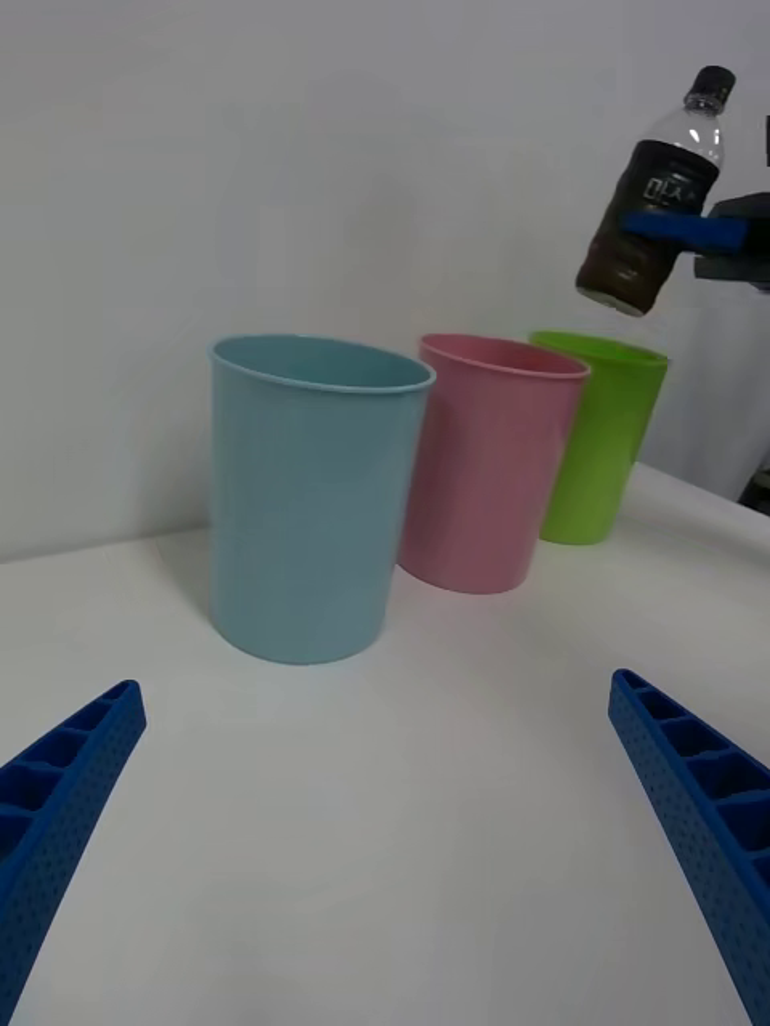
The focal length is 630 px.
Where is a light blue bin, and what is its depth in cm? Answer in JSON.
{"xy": [313, 468], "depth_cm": 39.2}
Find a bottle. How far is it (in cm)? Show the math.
Position in the image: (677, 162)
Edge pixels: (627, 168), (703, 205)
Span in pixels = √((703 - 627)² + (205 - 168)²) = 85 px
Real span ≈ 6.1 cm
Distance from the camera = focal length · real span / span in pixels = 630 · 6.1 / 85 = 45.2 cm
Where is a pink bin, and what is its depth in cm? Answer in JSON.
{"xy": [493, 440], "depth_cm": 51.0}
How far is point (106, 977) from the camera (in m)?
0.27
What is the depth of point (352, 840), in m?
0.34
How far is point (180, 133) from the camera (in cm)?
46.5
